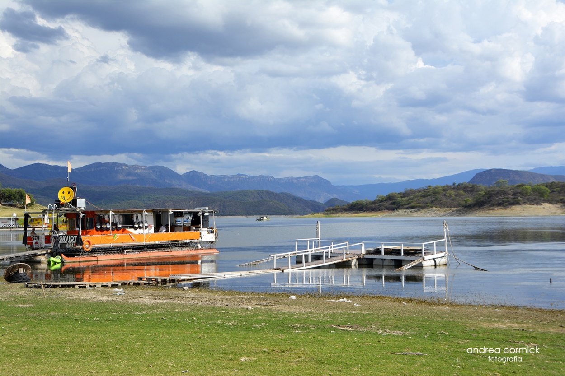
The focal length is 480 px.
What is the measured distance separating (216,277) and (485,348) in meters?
19.1

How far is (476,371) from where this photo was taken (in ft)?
27.8

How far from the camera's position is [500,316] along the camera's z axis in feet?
50.3

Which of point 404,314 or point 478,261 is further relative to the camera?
point 478,261

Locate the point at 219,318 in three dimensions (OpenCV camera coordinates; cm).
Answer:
(-174, 362, 1337)

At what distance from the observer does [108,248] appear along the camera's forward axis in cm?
4212

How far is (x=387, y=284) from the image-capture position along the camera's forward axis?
26.3 meters

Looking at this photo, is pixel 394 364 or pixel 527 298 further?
pixel 527 298

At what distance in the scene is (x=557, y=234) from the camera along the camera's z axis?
66375 millimetres

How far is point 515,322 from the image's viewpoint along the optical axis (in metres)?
13.8

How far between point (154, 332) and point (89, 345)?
1674 mm

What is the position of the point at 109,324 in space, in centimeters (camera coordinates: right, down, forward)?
(-431, 341, 1207)

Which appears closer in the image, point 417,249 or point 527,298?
point 527,298

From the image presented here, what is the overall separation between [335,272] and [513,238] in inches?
1563

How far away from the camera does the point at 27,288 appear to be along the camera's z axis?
834 inches

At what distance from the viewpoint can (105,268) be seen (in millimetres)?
36062

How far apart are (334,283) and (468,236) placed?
46.6 m

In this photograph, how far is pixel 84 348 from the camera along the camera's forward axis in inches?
374

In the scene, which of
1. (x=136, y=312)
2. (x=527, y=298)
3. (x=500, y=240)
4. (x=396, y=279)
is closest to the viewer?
(x=136, y=312)

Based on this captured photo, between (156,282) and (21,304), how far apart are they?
9.28 m

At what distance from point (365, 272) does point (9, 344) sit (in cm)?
2532

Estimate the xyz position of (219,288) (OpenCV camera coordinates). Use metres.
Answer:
(-3.11, 4.99, 24.11)

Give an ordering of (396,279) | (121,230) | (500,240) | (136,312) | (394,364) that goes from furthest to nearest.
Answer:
1. (500,240)
2. (121,230)
3. (396,279)
4. (136,312)
5. (394,364)
